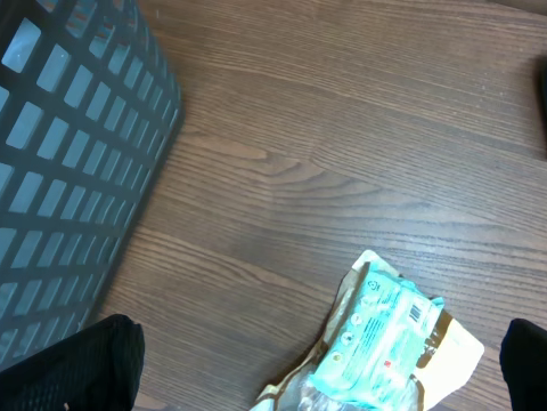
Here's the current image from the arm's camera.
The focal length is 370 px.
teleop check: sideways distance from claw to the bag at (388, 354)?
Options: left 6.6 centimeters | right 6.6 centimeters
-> right 6.6 centimeters
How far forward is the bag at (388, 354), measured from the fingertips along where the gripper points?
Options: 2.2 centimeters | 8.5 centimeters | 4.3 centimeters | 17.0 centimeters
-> 17.0 centimeters
